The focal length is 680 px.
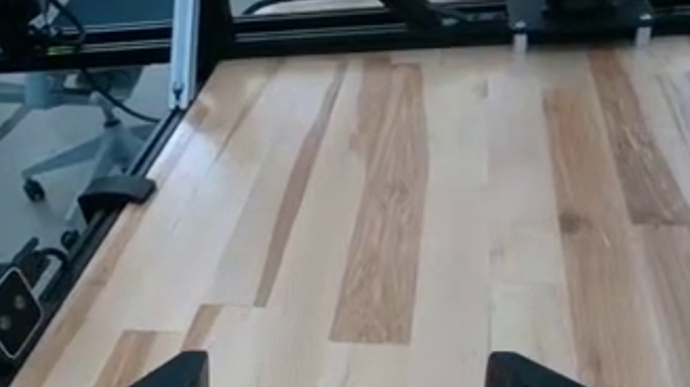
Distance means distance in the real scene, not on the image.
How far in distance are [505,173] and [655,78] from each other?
7.49 inches

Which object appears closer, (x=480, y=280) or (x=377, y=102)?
(x=480, y=280)

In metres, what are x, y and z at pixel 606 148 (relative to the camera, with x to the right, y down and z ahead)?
(0.191, -0.032, 0.529)

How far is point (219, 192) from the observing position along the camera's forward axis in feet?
1.747

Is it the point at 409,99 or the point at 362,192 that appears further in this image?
the point at 409,99

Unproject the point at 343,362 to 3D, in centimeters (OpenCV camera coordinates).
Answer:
(-0.1, 9.4, 37.5)

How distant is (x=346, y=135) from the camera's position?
585 millimetres

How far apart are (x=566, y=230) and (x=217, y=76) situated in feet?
1.339

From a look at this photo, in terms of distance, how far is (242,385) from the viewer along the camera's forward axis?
0.367m

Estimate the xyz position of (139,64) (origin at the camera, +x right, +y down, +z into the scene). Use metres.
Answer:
(-0.231, -0.144, 0.768)

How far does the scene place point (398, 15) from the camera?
71.6 centimetres

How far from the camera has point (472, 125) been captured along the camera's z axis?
22.82 inches

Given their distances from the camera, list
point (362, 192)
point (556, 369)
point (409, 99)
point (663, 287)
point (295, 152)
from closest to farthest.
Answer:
point (556, 369) → point (663, 287) → point (362, 192) → point (295, 152) → point (409, 99)

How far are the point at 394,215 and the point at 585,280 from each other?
13.4cm

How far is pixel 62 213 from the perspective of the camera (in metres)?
2.033

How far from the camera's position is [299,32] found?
74.2cm

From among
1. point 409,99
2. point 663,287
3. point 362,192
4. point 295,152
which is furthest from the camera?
point 409,99

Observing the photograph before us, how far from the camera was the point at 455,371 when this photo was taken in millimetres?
364

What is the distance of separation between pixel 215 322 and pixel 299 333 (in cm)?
5.5

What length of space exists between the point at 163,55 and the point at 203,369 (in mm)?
707

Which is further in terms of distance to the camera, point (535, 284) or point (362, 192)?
point (362, 192)

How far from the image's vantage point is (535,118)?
1.889ft

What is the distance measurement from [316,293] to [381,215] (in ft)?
0.291
